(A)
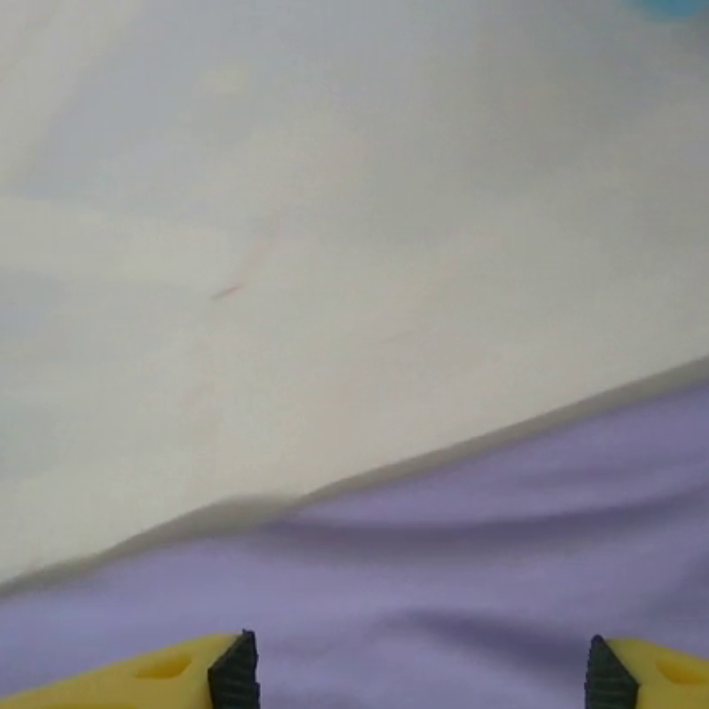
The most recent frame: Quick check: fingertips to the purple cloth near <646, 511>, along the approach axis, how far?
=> About 7.6 centimetres.
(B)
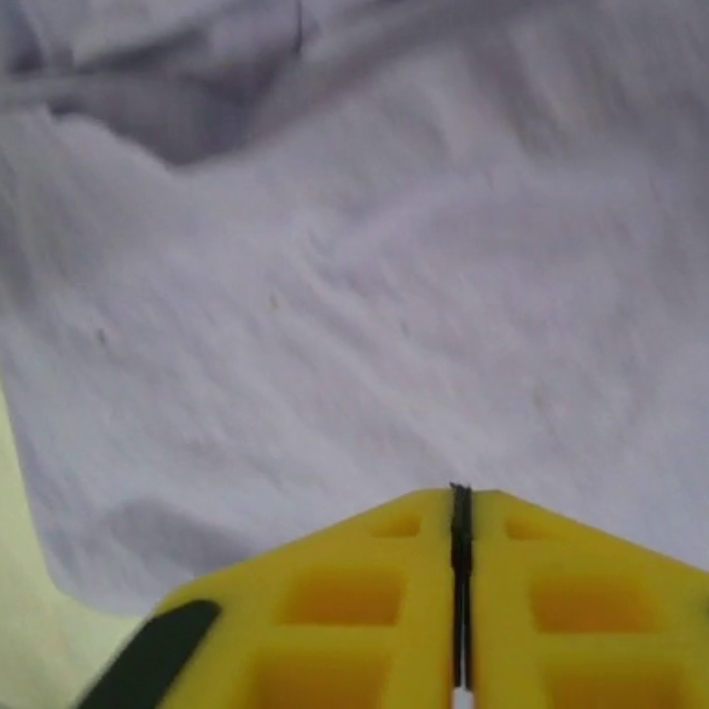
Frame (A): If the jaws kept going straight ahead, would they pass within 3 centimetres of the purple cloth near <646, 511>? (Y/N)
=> N.
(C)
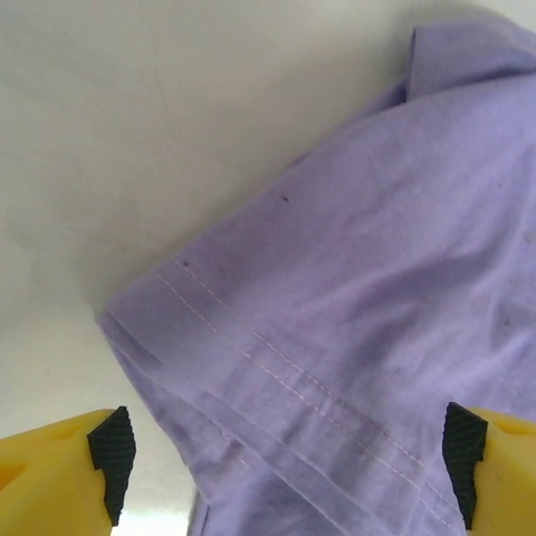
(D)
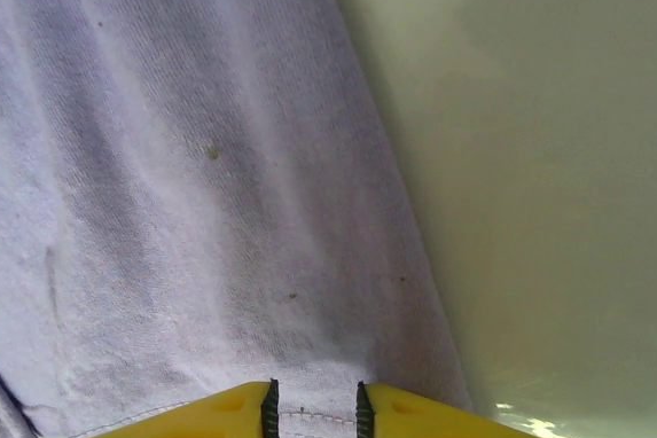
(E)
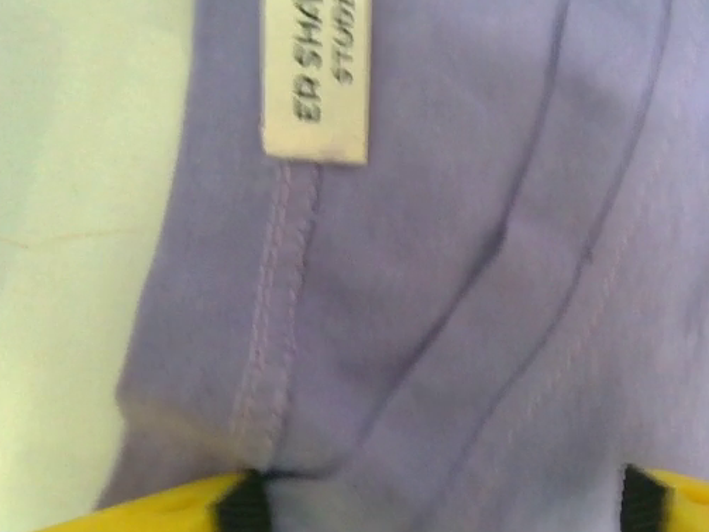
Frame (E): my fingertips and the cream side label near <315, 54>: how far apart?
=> About 7.6 centimetres.
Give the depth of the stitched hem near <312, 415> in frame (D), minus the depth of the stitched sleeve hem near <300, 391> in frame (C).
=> -3.5 centimetres.
